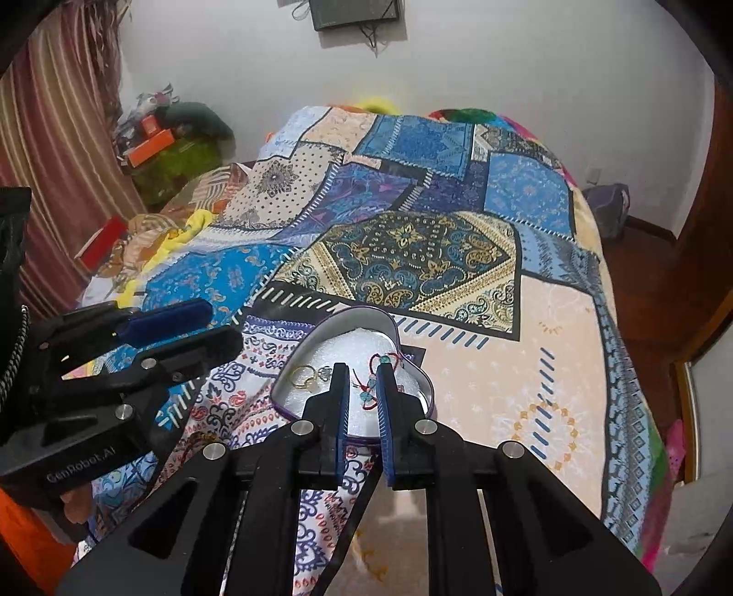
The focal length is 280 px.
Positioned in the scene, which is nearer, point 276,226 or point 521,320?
point 521,320

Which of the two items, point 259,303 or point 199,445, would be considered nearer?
point 199,445

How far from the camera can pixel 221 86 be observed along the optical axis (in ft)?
3.817

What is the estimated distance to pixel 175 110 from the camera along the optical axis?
1.053 m

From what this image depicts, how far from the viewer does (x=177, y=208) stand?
94.6cm

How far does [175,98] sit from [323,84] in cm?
106.7

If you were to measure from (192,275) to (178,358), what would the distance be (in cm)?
27.3

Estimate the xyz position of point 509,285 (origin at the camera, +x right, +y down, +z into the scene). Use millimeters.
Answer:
(144, -17, 241)

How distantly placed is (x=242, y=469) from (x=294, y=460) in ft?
0.051

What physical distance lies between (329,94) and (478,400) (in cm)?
151.9

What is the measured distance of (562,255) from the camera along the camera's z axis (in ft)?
0.843

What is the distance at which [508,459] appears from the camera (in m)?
0.060

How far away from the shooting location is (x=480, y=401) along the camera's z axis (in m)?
0.179

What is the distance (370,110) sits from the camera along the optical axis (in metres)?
1.191

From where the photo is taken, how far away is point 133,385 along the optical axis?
77mm

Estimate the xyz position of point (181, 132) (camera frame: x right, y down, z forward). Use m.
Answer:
(-0.991, -0.967, 1.153)

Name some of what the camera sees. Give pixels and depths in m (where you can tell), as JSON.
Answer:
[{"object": "screen", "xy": [352, 14]}, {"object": "heart-shaped tin", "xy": [361, 330], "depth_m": 0.212}]

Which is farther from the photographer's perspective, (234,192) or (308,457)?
(234,192)
